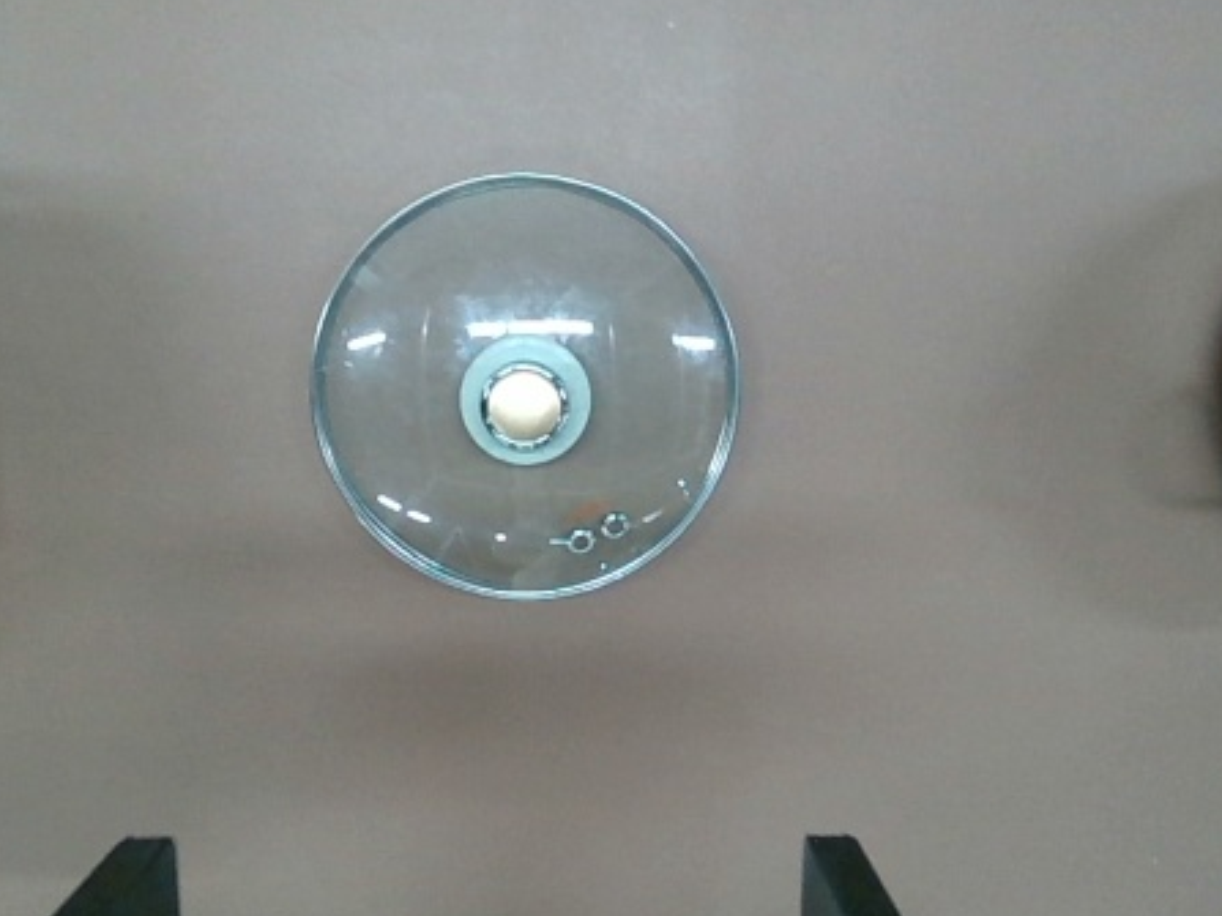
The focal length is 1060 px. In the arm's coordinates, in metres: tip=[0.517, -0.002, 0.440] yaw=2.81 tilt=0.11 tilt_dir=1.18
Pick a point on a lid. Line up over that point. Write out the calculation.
Lid: at (526, 389)
Where the gripper would land: (546, 421)
Gap right in the image ≈ -0.010 m
Gap up in the image ≈ 0.018 m
Image right, in the arm's axes = (cos(yaw), sin(yaw)) = (cos(2.81), sin(2.81)) = (-0.946, 0.326)
Image up, in the arm's axes = (-sin(yaw), cos(yaw)) = (-0.326, -0.946)
Move = gap right * image right + gap up * image up = -0.010 * (-0.946, 0.326) + 0.018 * (-0.326, -0.946) = (0.004, -0.020) m
Goal = tip + move = (0.517, -0.002) + (0.004, -0.020) = (0.521, -0.022) m
Distance to move = sqrt(0.004^2 + (-0.020)^2) = 0.02040 m
Lined up before the move (within 0.02 m)? 0.02040 >= 0.02, so no
